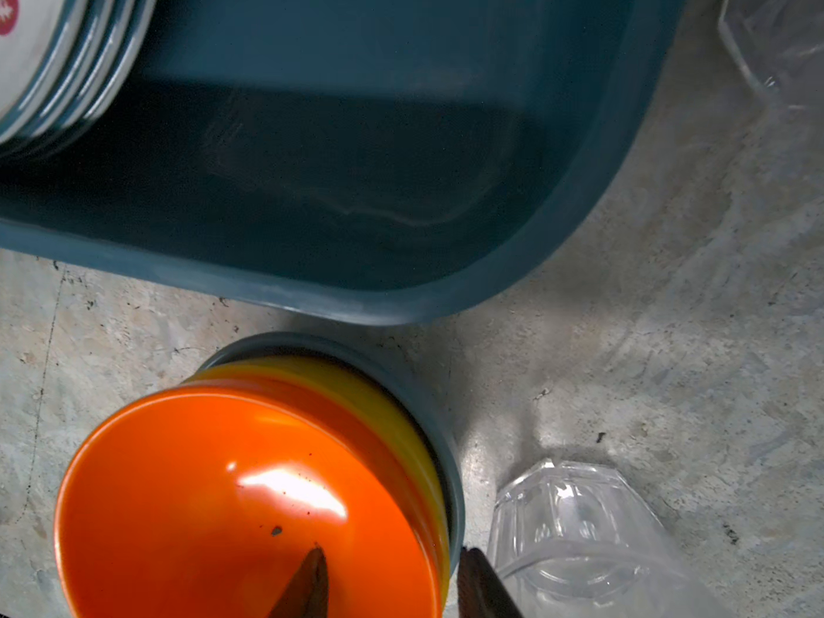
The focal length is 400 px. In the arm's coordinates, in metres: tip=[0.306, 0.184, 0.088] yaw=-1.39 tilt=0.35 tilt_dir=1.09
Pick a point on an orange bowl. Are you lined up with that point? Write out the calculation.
Orange bowl: pixel (238, 515)
Going straight down, the gripper lands at: (439, 419)
Offset right in the picture ≈ -0.062 m
Offset up in the picture ≈ -0.018 m
Picture right, in the arm's axes = (cos(yaw), sin(yaw)) = (cos(-1.39), sin(-1.39)) = (0.180, -0.984)
Picture up, in the arm's axes = (-sin(yaw), cos(yaw)) = (0.984, 0.180)
Move = offset right × picture right + offset up × picture up = -0.062 × (0.180, -0.984) + (-0.018) × (0.984, 0.180) = (-0.029, 0.058) m
Goal = tip + move = (0.306, 0.184) + (-0.029, 0.058) = (0.277, 0.242) m
Distance to move = √((-0.029)² + 0.058²) = 0.065 m
Lined up (within 0.02 m)? 0.065 ≥ 0.02, so no
